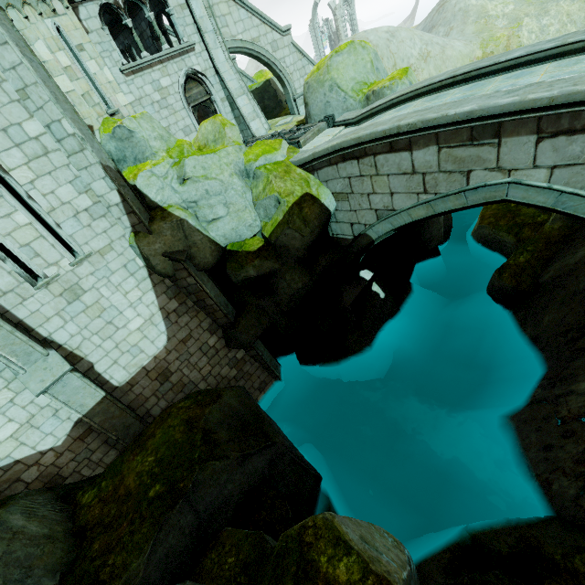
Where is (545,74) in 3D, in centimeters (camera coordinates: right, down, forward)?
(514, -443, 595)

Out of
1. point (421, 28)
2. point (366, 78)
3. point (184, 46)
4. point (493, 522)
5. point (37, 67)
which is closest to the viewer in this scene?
point (37, 67)

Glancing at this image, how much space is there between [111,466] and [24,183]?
23.2 ft

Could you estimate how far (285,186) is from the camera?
27.1ft

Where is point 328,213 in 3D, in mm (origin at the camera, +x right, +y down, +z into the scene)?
(1058, -2317, 8570)

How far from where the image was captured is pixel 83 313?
307 inches

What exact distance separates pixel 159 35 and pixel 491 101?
1244 centimetres

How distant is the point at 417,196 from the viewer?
7.04 m

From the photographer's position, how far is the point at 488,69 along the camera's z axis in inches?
275

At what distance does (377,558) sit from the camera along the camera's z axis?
4531 mm

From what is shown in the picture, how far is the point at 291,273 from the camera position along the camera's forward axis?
8.96m

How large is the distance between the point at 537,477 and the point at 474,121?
28.8 feet

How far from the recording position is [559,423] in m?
7.46

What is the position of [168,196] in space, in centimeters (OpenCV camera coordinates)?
(-362, -282, 855)

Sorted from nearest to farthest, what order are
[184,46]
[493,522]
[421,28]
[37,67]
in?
1. [37,67]
2. [493,522]
3. [184,46]
4. [421,28]

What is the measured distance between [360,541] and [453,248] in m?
16.8

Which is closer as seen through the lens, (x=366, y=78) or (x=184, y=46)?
(x=366, y=78)

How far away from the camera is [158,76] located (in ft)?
37.8

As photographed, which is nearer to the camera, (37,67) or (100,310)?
(37,67)

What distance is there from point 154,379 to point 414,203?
9132mm

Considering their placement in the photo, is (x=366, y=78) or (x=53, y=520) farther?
(x=366, y=78)

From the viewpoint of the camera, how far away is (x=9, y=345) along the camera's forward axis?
647cm

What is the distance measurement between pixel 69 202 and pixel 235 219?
4.12 metres
